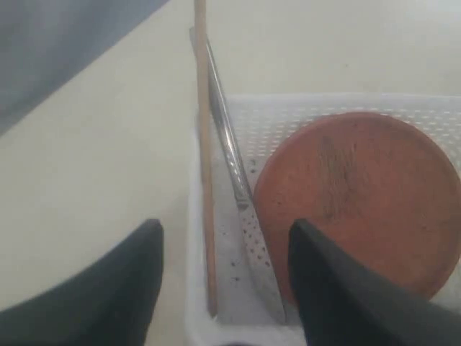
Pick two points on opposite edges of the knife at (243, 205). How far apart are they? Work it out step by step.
True size ≈ 17.4 cm
Endpoints: (208, 82), (276, 320)
Apparent size = √((276 − 208)² + (320 − 82)²) = 248 px
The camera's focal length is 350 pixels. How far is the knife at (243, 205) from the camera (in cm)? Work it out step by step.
Depth = focal length × true size / apparent size = 350 × 17.4 / 248 = 24.6 cm
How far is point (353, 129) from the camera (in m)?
0.244
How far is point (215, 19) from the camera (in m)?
0.363
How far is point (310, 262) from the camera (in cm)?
9.6
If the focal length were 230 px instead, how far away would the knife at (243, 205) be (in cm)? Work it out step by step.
Depth = focal length × true size / apparent size = 230 × 17.4 / 248 = 16.1 cm
